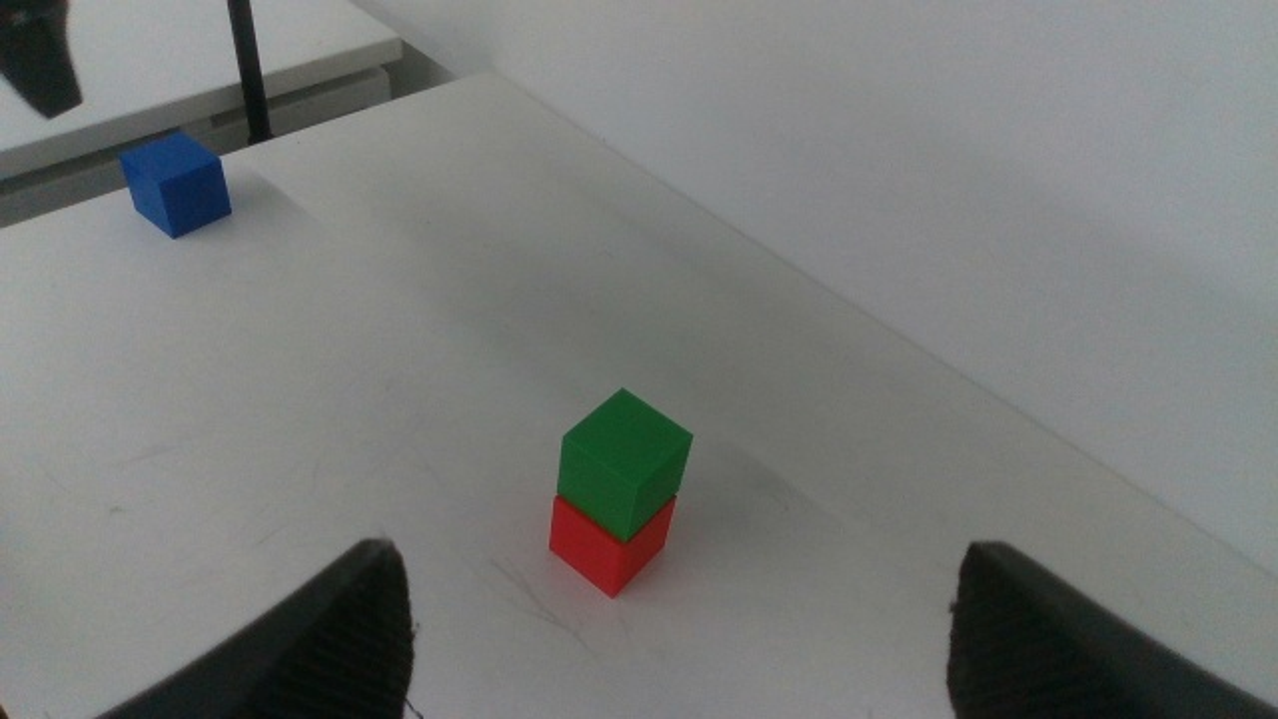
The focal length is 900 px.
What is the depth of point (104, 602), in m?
0.50
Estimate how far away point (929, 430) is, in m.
0.67
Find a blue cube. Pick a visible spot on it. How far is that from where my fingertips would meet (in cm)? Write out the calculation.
Where the fingertips would meet: pixel (689, 598), depth ≈ 11.9 cm
Blue cube: pixel (178, 180), depth ≈ 67.7 cm
Forward = object depth - fingertip depth = 67.7 - 11.9 = 55.8 cm
Right of the fingertips ≈ -35.0 cm
Down from the fingertips ≈ -16.3 cm
Distance = √(forward² + right² + down²) = √(55.8² + (-35.0)² + (-16.3)²) = 67.9 cm
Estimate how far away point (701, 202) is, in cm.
81.8
